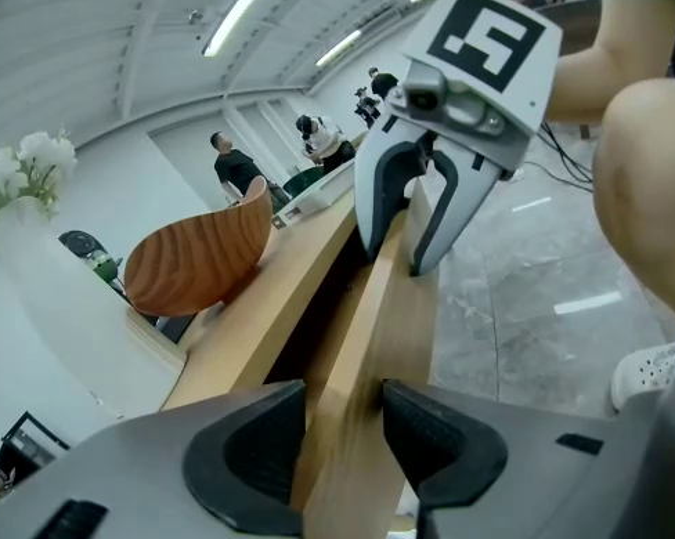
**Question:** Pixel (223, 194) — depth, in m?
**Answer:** 2.678

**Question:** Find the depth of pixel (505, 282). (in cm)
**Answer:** 50.1

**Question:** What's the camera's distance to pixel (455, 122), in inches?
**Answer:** 4.1

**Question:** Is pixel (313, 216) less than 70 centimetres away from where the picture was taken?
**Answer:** Yes

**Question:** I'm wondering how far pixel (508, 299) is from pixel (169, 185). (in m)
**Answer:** 3.161

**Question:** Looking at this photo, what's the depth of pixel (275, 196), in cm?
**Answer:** 258.9

